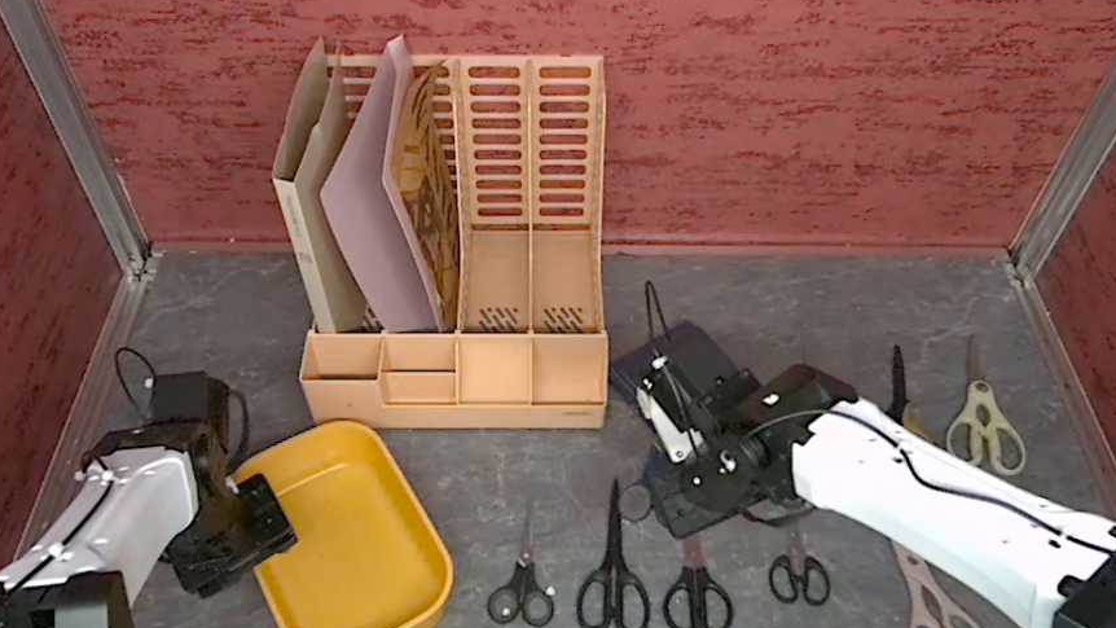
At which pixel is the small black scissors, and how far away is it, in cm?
(521, 598), 92.9 cm
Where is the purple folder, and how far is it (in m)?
(357, 197), 0.957 m
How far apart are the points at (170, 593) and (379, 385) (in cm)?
29.1
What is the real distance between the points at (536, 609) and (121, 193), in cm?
74.1
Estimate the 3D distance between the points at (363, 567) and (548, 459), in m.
0.232
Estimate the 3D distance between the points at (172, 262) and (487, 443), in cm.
50.9
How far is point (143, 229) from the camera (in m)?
1.251
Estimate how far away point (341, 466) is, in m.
1.014
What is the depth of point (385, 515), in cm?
98.3
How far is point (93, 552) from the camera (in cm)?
51.1
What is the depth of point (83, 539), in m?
0.525
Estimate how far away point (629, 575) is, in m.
0.946
